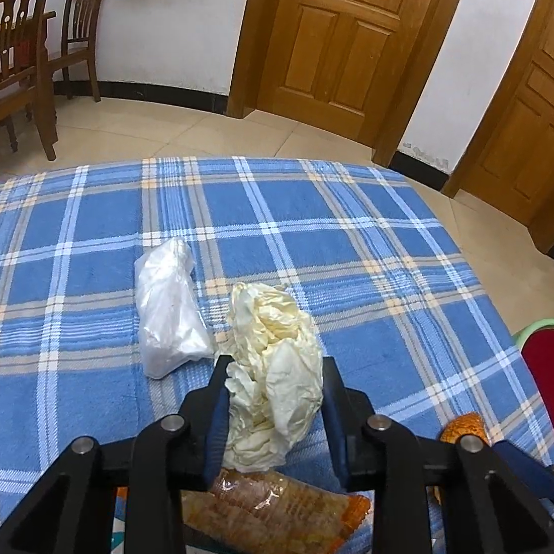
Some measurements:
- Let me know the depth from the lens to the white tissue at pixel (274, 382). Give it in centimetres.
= 8.5
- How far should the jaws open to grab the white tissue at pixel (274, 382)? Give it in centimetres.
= 3.0
